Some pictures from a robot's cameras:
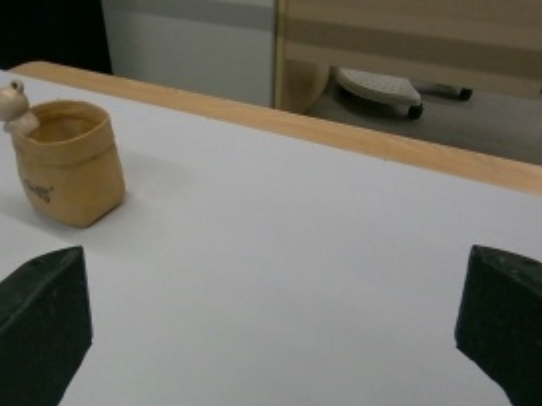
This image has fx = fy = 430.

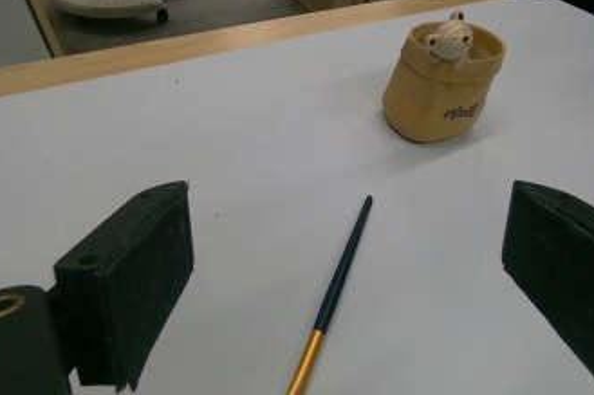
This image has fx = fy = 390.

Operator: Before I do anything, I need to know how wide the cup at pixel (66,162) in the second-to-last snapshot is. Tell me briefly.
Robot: Probably around 3.0 inches.
